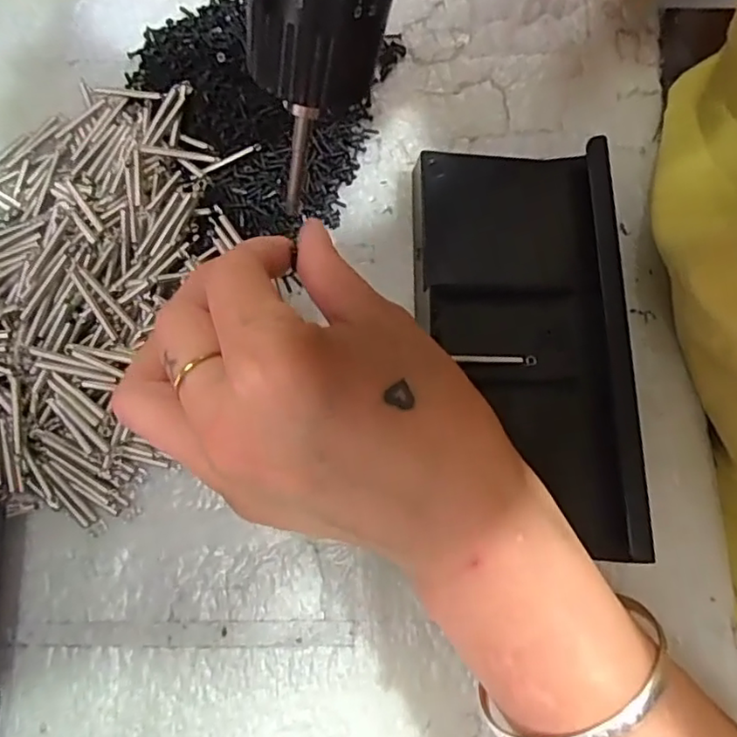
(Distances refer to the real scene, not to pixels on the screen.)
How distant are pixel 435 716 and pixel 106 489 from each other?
15.1 centimetres

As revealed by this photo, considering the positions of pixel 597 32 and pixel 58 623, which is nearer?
pixel 58 623

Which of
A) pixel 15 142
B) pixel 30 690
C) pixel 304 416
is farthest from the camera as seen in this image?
pixel 15 142

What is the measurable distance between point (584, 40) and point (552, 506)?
239mm

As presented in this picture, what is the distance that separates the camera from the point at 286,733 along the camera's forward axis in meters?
0.221

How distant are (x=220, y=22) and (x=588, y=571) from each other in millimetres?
273

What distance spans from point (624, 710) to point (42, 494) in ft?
0.708

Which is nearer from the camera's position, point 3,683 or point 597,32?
point 3,683

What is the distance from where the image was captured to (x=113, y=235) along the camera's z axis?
0.826 feet

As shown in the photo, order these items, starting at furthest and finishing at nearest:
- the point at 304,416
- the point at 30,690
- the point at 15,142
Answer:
the point at 15,142, the point at 30,690, the point at 304,416

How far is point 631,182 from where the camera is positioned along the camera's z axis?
0.274 metres

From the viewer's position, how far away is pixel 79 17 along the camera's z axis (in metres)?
0.303

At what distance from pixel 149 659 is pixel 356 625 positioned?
79 millimetres

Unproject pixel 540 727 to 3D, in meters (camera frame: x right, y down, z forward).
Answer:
(0.045, 0.094, 0.159)

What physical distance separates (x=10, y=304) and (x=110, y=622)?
13.3 centimetres

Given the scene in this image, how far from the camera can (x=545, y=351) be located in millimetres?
243

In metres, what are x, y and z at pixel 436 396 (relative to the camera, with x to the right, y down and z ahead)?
(0.018, 0.008, 0.164)

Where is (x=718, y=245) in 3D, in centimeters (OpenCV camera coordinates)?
(10.2, -3.6, 17.8)

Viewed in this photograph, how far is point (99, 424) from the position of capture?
0.238 m

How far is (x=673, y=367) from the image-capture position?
249 millimetres

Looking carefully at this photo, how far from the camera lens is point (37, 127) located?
0.285m

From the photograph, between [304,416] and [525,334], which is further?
[525,334]

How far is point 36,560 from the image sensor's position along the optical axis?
23.9cm
